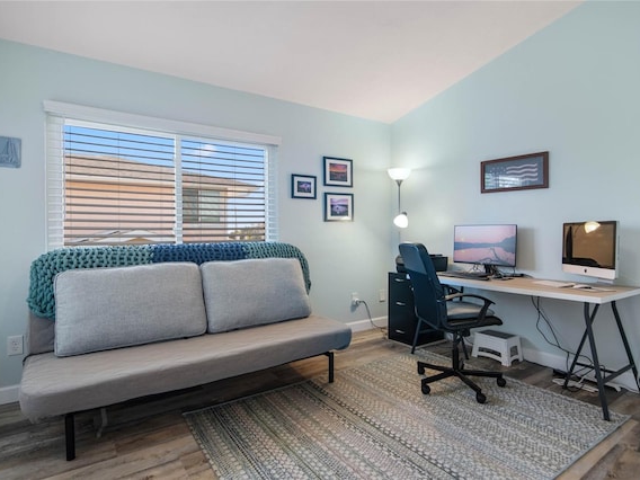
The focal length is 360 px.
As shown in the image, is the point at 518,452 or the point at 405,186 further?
the point at 405,186

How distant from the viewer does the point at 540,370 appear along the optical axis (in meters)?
2.78

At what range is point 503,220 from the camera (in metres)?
3.14

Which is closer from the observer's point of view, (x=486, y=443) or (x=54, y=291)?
(x=486, y=443)

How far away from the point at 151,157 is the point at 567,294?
120 inches

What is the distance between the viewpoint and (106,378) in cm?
181

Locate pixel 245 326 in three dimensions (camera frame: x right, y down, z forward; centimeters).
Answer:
(-53, 61, 260)

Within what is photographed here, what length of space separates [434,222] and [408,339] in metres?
1.21

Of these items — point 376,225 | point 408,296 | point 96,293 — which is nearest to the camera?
point 96,293

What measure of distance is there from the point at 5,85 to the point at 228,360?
7.23ft

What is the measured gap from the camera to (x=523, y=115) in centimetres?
298

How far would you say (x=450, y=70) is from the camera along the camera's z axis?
3229 millimetres

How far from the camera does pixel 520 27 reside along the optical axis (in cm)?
276

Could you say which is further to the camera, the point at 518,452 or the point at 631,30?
the point at 631,30

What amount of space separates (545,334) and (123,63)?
381 cm

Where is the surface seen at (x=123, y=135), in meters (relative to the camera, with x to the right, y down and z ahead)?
(-1.47, -0.78, 2.75)

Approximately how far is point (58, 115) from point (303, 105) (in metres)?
1.96

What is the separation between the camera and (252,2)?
2.22 m

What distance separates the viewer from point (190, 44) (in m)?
2.53

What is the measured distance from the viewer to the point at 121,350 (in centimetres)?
215

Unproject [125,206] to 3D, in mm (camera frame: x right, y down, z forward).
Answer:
(-1452, -248, 2761)

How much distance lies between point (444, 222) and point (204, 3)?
8.91 feet

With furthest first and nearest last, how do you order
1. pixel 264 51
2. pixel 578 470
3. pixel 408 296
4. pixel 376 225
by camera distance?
pixel 376 225 → pixel 408 296 → pixel 264 51 → pixel 578 470
